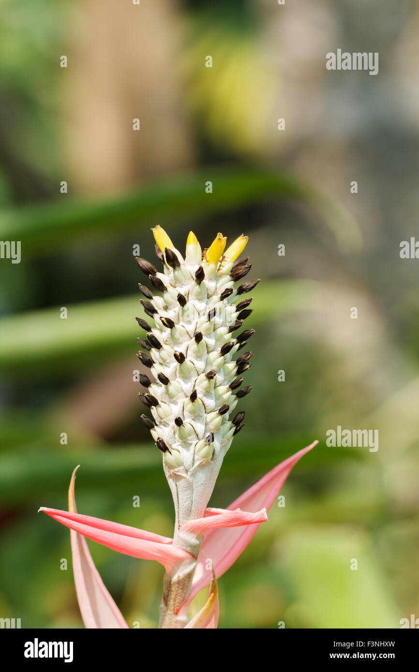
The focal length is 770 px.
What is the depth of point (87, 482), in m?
0.41
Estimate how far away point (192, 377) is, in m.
0.28
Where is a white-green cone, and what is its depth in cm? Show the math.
Position in the image: (194, 366)
Opposite edges: (191, 551), (196, 240)
Apparent size = sqrt((196 - 191)^2 + (551 - 240)^2) = 311 px
True size: about 11.5 cm
Depth = focal length * true size / apparent size = 770 * 11.5 / 311 = 28.5 cm
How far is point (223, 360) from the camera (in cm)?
28.3
